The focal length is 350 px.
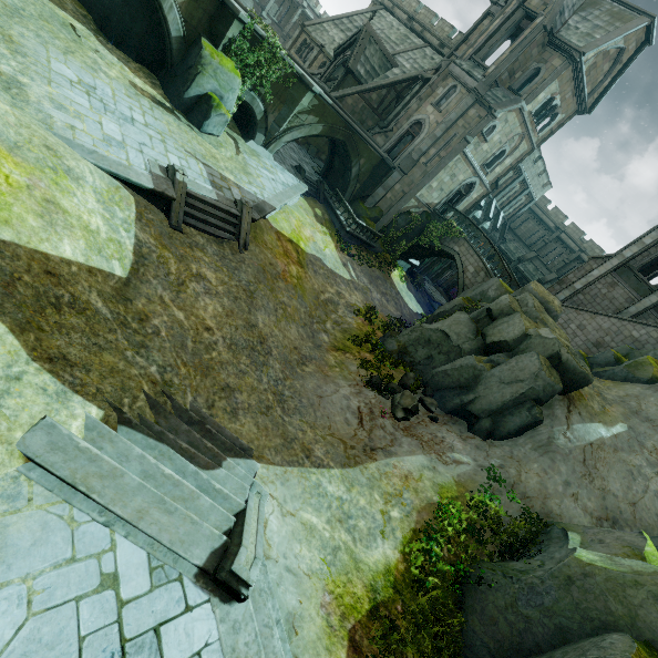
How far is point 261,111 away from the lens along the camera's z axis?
20483 mm

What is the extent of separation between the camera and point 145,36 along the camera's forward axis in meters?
16.5

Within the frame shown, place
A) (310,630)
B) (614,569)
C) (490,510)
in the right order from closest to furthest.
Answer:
(310,630), (614,569), (490,510)

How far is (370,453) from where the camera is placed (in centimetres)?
1188

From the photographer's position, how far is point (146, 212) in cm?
1156

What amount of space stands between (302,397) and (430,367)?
7832 mm

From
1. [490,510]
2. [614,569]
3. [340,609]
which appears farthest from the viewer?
[490,510]

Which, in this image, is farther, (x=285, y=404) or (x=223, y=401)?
(x=285, y=404)

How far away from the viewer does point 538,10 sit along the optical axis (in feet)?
78.9

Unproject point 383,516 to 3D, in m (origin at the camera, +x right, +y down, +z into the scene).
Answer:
(1.58, 5.40, 10.27)

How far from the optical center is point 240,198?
1509 cm

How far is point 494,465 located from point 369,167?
75.1 ft

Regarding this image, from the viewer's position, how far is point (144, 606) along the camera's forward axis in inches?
203

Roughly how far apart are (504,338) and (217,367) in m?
12.2

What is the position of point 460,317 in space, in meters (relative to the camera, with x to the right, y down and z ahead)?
(6.96, -0.62, 18.73)

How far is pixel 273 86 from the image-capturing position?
19775 mm

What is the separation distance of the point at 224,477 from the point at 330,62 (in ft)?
114

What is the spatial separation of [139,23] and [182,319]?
612 inches

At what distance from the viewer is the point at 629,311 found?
927 inches

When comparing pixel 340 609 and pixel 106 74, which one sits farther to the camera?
pixel 106 74

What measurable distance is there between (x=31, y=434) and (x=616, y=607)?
11999 mm

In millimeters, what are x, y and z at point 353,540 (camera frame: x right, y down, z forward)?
(655, 5503, 9335)

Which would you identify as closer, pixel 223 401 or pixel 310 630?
pixel 310 630
